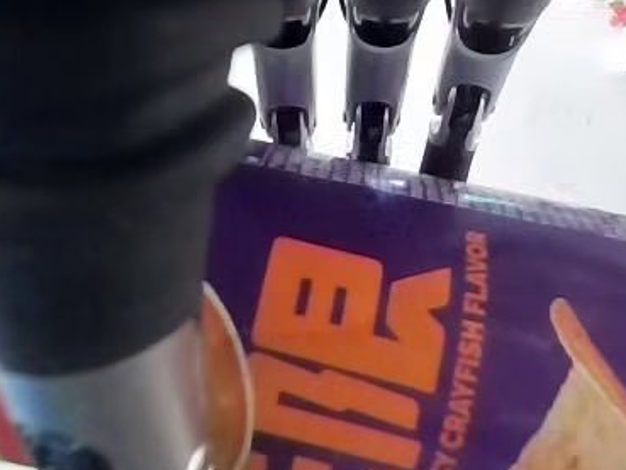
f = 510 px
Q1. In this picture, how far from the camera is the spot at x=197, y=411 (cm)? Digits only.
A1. 7.4

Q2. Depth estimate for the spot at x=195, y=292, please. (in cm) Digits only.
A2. 6.6

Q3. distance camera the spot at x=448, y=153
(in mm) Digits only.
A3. 143

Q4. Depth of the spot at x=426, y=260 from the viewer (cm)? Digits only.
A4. 9.6

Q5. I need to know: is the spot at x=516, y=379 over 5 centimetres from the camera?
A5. yes

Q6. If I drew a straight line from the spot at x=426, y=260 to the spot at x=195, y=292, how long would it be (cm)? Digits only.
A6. 4.7

